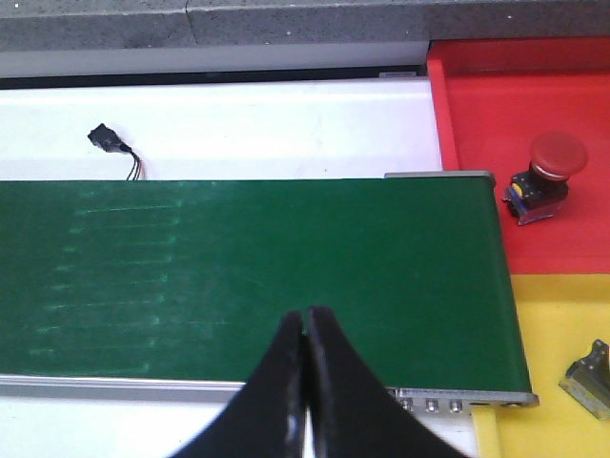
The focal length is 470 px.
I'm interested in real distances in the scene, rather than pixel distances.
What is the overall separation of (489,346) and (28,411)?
32.4 centimetres

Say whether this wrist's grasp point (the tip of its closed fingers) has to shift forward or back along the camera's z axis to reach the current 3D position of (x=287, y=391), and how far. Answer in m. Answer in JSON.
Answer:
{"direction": "back", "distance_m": 0.039}

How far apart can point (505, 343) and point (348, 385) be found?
227 millimetres

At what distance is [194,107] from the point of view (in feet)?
1.582

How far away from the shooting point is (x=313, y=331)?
0.099 metres

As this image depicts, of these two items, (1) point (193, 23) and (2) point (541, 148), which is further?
(1) point (193, 23)

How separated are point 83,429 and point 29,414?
0.147 feet

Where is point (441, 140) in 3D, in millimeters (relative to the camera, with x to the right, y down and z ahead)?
(115, -67, 402)

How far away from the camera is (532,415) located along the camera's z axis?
0.310 meters

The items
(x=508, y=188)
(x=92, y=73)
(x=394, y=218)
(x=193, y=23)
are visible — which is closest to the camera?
(x=394, y=218)

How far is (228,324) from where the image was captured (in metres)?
0.294

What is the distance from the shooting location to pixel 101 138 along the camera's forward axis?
1.494ft

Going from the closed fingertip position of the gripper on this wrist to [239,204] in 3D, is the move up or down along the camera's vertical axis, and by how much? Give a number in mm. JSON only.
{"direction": "up", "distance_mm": 42}

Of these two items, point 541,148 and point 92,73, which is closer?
point 541,148

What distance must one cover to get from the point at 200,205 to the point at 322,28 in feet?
0.664

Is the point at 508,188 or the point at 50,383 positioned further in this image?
the point at 508,188

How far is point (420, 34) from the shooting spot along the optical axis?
1.380 feet

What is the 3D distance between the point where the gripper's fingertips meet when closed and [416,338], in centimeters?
17.9

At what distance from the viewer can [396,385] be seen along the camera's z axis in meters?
0.267

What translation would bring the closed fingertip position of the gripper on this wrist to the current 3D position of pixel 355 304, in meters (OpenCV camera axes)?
(0.030, 0.022, 0.176)

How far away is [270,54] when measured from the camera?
0.470 m

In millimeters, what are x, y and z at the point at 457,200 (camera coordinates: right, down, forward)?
(104, -13, 323)

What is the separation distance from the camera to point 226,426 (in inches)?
2.68

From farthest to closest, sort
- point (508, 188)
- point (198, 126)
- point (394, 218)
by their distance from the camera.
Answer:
point (198, 126) > point (508, 188) > point (394, 218)

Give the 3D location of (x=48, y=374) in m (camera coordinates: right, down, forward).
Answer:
(-0.159, 0.095, 0.289)

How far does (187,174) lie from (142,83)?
14.0 centimetres

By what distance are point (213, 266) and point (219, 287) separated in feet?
0.053
